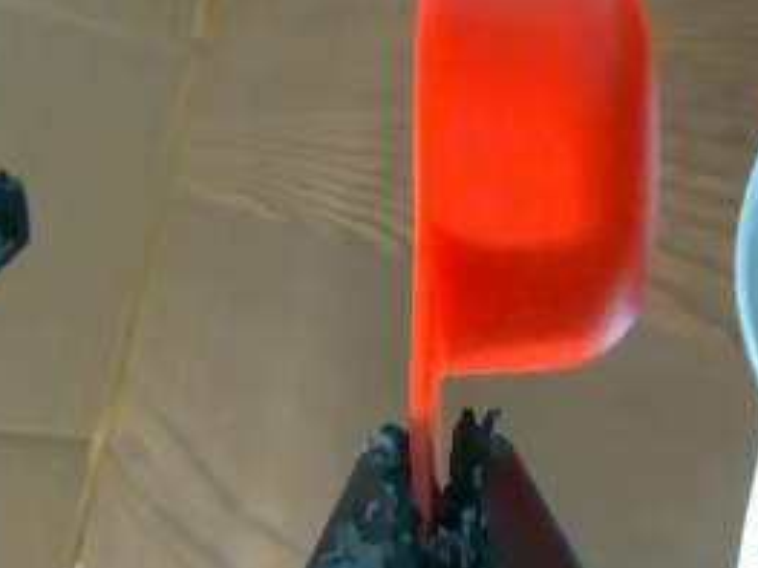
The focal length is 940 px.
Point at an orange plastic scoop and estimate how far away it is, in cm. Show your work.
Location: (531, 41)
Endpoints: (416, 222), (649, 227)
Size in pixels = √((649 − 416)² + (227 − 222)²) = 233 px
True size ≈ 2.4 cm
Distance = focal length × true size / size in pixels = 940 × 2.4 / 233 = 9.7 cm
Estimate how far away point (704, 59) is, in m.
0.36
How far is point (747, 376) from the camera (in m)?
0.32
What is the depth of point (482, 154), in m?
0.09
